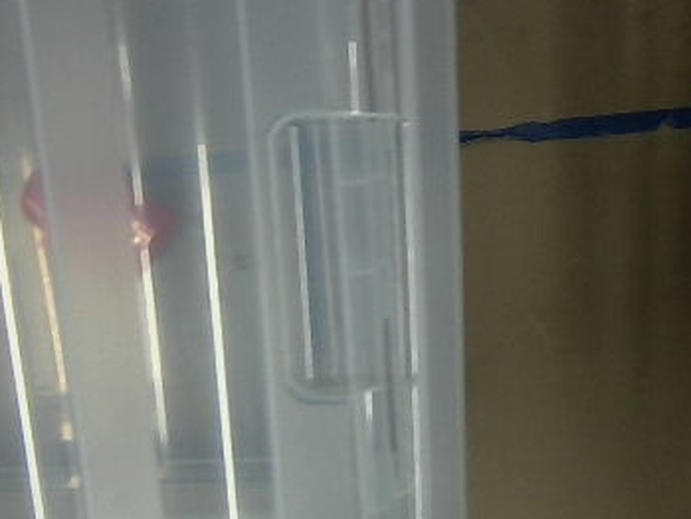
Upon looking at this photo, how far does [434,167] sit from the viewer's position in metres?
0.253

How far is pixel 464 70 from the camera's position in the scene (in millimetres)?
436

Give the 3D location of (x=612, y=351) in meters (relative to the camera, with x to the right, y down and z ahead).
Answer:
(0.137, 0.047, 0.460)

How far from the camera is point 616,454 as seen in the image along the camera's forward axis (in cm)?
47.3

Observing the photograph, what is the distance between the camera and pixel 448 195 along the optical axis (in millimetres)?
254

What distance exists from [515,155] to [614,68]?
0.062m

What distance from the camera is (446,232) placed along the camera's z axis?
257mm

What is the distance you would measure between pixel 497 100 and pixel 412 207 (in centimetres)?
19.8

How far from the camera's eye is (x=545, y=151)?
17.35 inches

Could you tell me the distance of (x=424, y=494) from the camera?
277 mm

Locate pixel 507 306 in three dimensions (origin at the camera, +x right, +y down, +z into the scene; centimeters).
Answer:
(8.2, 2.4, 46.1)

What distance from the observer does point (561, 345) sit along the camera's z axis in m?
0.463

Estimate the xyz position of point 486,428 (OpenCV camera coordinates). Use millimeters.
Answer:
(74, 89, 479)

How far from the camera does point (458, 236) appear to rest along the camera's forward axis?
0.257m

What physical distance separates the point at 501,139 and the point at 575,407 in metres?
0.145
